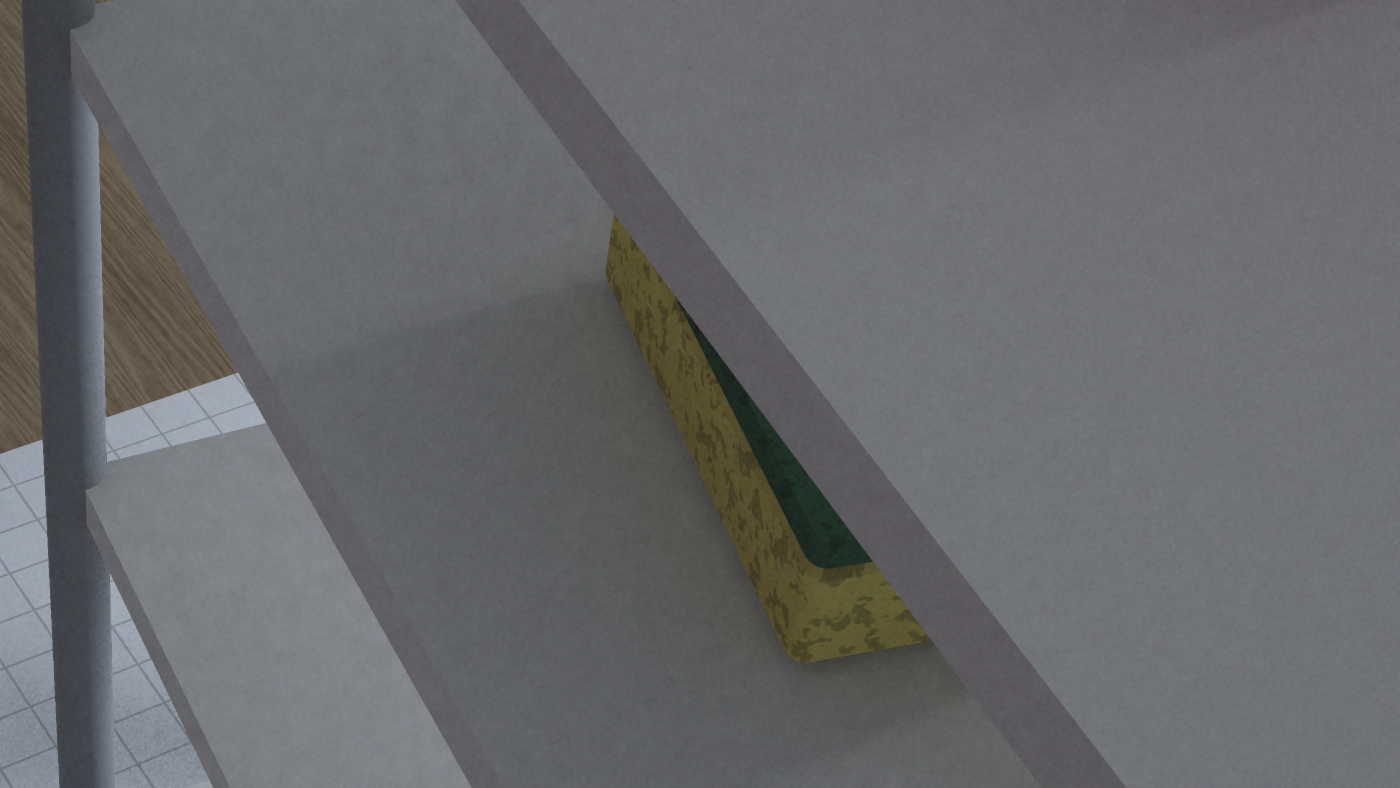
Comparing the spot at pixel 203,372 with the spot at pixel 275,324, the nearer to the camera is the spot at pixel 275,324.
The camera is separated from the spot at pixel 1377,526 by twenty-nine centimetres.
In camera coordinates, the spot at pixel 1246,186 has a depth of thirty-three centimetres.
